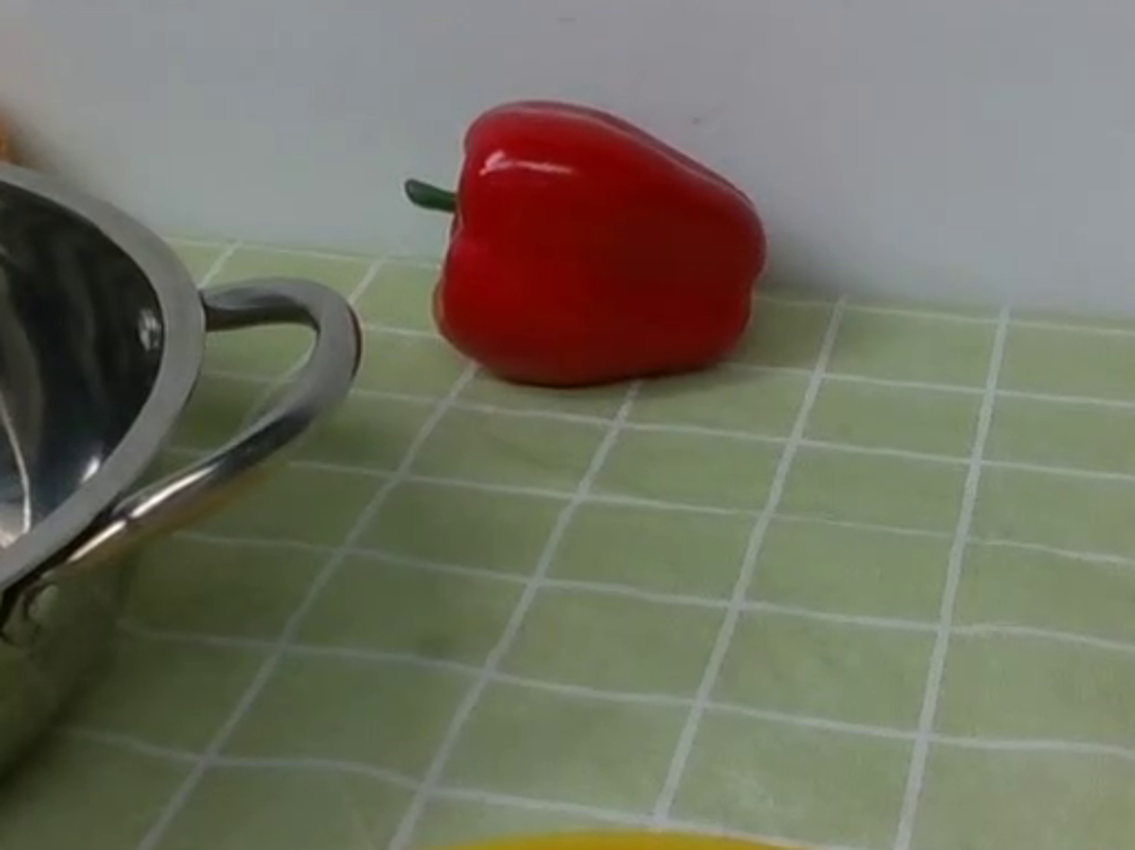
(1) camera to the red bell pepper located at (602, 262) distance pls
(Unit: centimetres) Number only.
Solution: 51.0
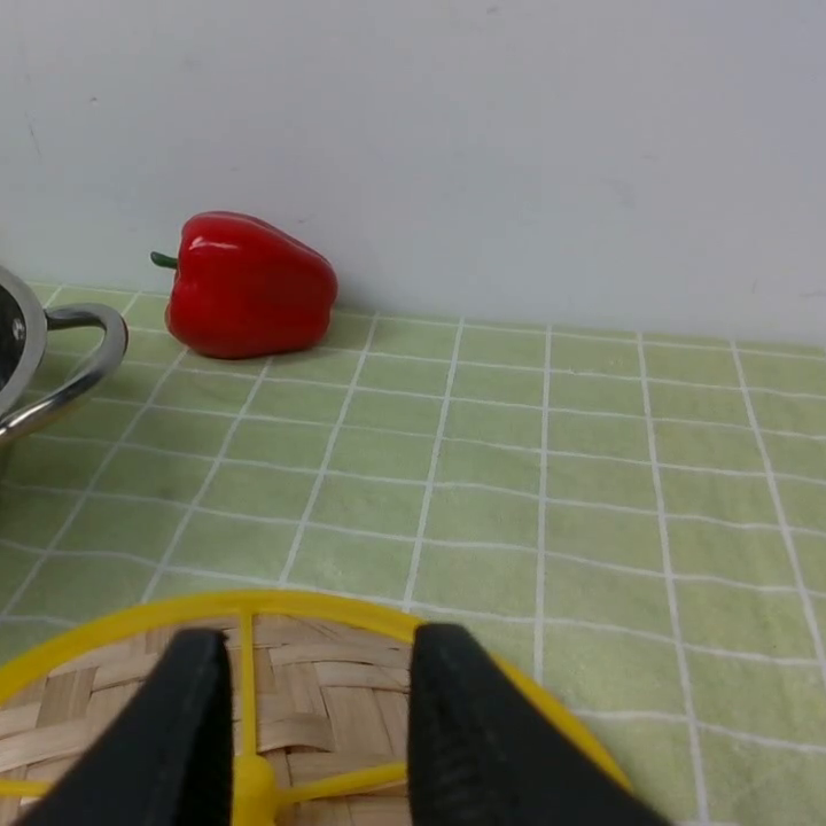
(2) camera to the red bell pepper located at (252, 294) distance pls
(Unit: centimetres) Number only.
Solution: 51.0
